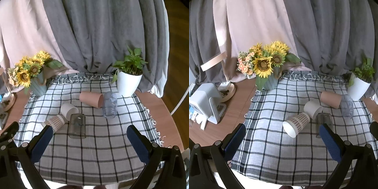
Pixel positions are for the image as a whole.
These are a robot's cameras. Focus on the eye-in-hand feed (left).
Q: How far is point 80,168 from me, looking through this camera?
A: 23.6 centimetres
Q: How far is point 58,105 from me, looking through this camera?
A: 46.6 centimetres
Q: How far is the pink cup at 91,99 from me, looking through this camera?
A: 41.8 centimetres
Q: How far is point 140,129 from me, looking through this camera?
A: 34.7 centimetres
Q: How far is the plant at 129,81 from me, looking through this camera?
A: 42.8 centimetres
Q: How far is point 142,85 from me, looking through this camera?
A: 52.3 centimetres
